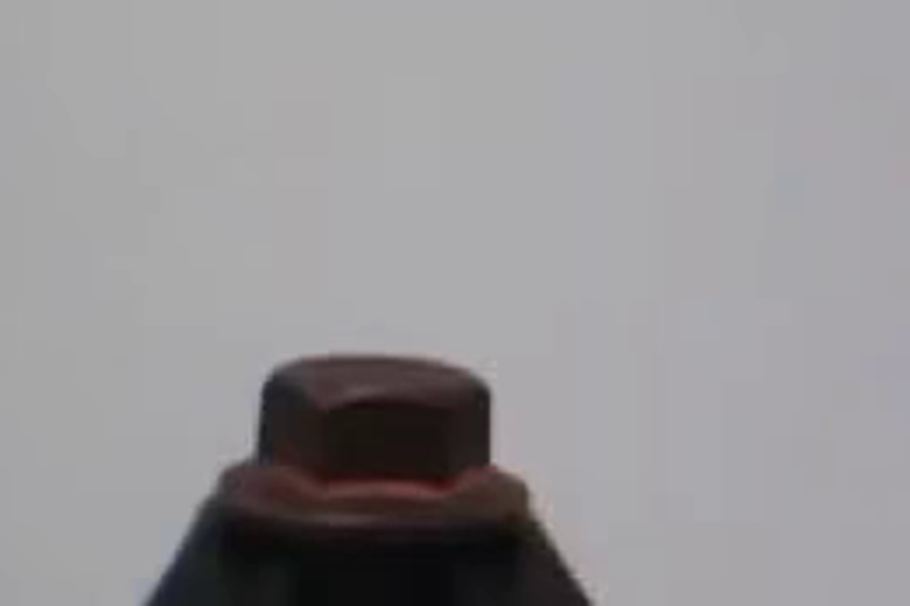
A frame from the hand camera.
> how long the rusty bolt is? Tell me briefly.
Best guess, 0.015m.
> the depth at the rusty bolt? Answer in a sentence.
It's roughly 0.104m from the lens.
